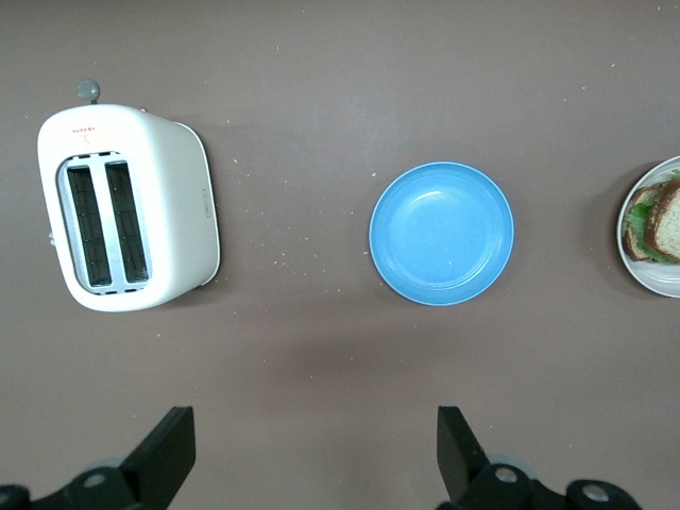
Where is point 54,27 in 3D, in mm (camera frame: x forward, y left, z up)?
(559, 395, 318)

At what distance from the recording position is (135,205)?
433 mm

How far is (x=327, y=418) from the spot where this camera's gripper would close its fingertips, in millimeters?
509

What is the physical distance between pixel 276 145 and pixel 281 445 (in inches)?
18.12

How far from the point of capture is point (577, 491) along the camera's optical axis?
9.7cm

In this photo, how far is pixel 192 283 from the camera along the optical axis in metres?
0.51

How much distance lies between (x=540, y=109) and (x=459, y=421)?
547mm

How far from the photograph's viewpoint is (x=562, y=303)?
60.0 cm

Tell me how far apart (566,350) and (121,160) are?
2.103 feet

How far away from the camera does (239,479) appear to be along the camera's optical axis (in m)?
0.66

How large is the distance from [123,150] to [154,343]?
12.72 inches

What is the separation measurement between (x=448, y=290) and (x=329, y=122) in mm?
290

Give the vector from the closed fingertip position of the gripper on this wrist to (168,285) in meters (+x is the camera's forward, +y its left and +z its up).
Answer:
(0.284, 0.181, 0.034)

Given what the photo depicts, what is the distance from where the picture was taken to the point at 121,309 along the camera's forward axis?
449 millimetres

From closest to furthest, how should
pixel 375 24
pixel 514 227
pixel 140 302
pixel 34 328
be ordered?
1. pixel 140 302
2. pixel 375 24
3. pixel 514 227
4. pixel 34 328

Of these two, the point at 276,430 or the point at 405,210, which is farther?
the point at 276,430

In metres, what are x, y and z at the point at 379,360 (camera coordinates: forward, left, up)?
(0.621, -0.055, -0.153)

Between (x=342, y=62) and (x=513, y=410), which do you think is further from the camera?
(x=513, y=410)

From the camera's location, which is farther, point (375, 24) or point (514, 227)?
point (514, 227)

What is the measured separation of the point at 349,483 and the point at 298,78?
0.62 m

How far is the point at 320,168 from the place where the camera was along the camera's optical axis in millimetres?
580

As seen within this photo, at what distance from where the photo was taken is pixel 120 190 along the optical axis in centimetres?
45.2

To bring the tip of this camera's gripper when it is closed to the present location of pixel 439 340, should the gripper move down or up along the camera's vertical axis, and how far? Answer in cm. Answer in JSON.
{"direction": "down", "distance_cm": 5.9}

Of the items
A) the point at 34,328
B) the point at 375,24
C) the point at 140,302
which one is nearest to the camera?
the point at 140,302

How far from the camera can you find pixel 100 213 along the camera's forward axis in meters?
0.44

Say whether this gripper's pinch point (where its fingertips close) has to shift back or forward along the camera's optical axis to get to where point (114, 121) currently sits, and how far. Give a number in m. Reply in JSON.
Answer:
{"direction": "forward", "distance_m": 0.254}

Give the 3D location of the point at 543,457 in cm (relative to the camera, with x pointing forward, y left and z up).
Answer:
(63.8, -31.2, -30.9)
